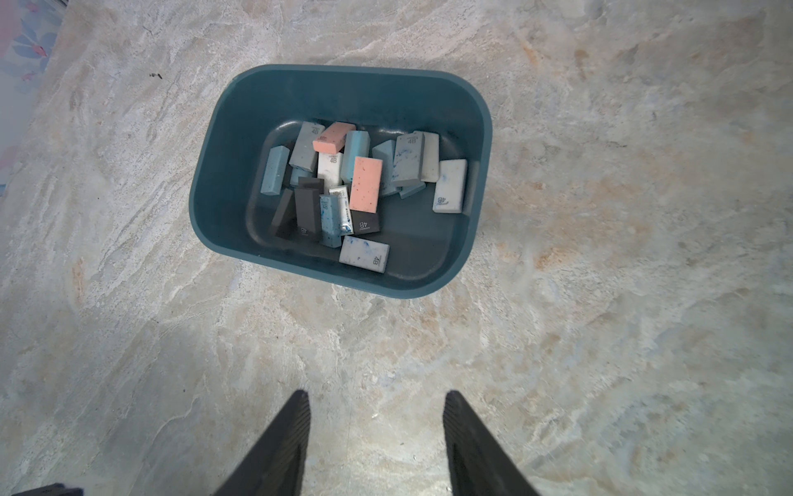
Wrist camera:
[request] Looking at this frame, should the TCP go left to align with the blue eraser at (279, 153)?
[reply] yes
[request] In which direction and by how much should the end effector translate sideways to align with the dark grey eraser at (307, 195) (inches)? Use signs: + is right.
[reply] -2.6
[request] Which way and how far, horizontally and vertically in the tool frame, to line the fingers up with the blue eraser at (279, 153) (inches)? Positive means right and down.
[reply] -3.9, -1.7
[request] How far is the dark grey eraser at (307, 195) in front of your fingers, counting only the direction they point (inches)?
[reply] 7.2
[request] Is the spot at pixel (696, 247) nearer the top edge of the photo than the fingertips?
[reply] yes
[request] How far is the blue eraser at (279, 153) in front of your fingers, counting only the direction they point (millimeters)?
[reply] 219
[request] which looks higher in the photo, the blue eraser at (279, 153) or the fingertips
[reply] the blue eraser at (279, 153)
